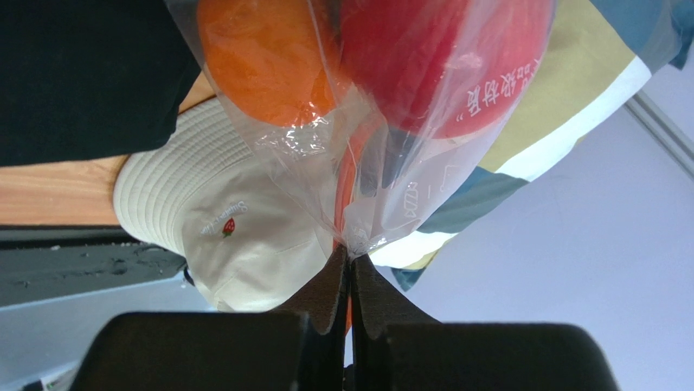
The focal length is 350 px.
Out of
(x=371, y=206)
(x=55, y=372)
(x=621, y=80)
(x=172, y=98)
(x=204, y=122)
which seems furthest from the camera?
(x=55, y=372)

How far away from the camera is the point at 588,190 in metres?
0.714

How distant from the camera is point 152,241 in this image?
1.283 ft

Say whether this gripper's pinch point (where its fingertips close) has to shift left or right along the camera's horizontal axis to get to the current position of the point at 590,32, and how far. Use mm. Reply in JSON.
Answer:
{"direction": "right", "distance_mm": 229}

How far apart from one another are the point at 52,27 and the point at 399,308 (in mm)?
206

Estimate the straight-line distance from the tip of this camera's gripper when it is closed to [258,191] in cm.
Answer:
18.1

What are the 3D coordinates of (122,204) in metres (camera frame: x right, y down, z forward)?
(-0.217, 0.005, 0.329)

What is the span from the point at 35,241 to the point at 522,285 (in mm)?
796

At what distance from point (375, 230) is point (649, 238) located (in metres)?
0.779

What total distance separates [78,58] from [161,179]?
0.470 ft

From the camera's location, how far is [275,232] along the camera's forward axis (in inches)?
11.78

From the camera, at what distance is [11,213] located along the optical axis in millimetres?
283

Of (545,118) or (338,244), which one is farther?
(545,118)

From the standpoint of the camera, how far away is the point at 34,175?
261 mm

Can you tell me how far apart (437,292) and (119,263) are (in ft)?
2.084

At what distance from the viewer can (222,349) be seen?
1.23 inches

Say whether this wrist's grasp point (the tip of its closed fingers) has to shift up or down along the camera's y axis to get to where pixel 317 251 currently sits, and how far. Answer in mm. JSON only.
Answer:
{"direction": "down", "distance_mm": 30}

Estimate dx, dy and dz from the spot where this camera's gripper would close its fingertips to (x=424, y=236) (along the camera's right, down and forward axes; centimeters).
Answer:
(12.6, 4.5, 45.6)

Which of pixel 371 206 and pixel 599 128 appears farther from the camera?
pixel 599 128

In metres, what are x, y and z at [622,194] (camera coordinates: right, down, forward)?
(0.535, -0.009, 0.689)

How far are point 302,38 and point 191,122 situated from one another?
19.0 cm

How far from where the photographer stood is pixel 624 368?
25.87 inches

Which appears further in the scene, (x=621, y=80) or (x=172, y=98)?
(x=621, y=80)

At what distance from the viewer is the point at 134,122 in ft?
0.763

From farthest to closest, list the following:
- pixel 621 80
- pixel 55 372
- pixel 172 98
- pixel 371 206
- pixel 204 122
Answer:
pixel 55 372 → pixel 621 80 → pixel 204 122 → pixel 172 98 → pixel 371 206

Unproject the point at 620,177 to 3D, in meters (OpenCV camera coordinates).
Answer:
(0.535, -0.043, 0.693)

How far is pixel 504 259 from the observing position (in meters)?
0.765
